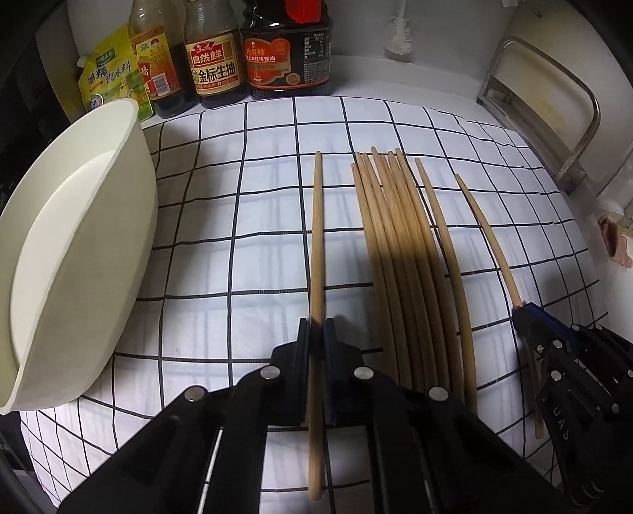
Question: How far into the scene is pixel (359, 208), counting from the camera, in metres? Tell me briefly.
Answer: Pixel (359, 208) lies at roughly 0.166 metres from the camera.

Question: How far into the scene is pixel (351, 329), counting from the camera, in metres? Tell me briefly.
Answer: Pixel (351, 329) lies at roughly 0.130 metres from the camera.

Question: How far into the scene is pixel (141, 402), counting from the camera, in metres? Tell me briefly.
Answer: Pixel (141, 402) lies at roughly 0.104 metres from the camera.

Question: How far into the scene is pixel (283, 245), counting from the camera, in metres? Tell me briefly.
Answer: Pixel (283, 245) lies at roughly 0.152 metres from the camera.

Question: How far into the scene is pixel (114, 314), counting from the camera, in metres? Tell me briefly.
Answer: Pixel (114, 314) lies at roughly 0.100 metres from the camera.

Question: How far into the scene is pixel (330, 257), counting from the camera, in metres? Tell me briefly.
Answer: Pixel (330, 257) lies at roughly 0.149 metres from the camera.

